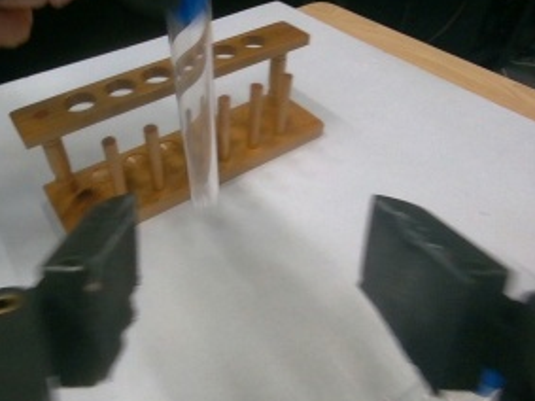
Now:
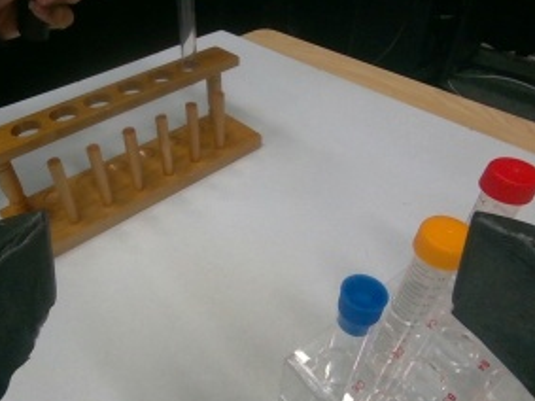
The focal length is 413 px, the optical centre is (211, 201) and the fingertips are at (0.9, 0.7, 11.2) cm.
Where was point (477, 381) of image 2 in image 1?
out of view
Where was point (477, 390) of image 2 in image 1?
out of view
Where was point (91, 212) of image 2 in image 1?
[141, 195]
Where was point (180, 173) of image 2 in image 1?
[236, 159]
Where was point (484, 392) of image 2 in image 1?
out of view
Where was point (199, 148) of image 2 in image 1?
[258, 134]
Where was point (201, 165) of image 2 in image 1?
[258, 152]
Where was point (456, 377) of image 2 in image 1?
out of view
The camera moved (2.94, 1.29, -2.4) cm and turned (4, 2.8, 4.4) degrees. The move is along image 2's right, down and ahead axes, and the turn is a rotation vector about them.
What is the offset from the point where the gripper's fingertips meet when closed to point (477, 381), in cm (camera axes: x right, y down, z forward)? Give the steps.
In image 1: out of view, so can't triangulate
Depth by eye: about 16.8 cm
Right of the camera: about 11.0 cm
Down from the camera: about 7.4 cm
Offset = (right, down, depth) - fingertips = (11.0, 7.4, 16.8) - (0.9, 0.7, 11.2) = (10.1, 6.7, 5.6) cm
Between the fingers? no
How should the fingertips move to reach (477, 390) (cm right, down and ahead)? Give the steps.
In image 1: out of view, so can't triangulate
Depth by eye: about 16.5 cm
Right of the camera: about 10.8 cm
Down from the camera: about 7.6 cm
Offset = (right, down, depth) - fingertips = (10.8, 7.6, 16.5) - (0.9, 0.7, 11.2) = (9.9, 6.9, 5.3) cm
Between the fingers? no
